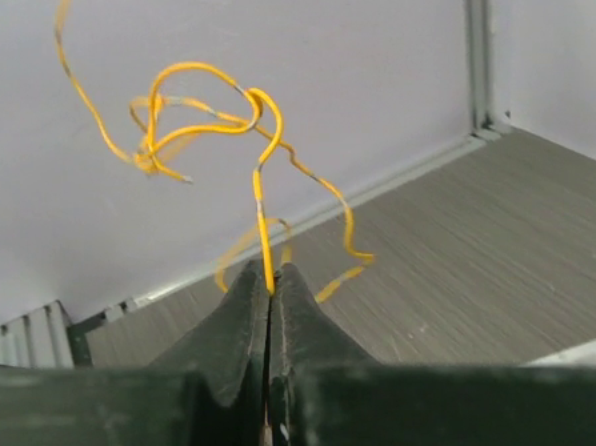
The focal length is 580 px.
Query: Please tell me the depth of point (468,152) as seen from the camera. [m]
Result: Somewhere near 0.881 meters.
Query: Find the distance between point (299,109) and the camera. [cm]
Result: 82.3 centimeters or so.
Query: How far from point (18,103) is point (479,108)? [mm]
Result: Approximately 699 millimeters.
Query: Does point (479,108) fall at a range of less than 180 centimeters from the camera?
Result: yes
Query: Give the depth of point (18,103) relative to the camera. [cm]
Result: 64.8 centimeters from the camera.
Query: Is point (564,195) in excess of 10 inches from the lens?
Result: yes
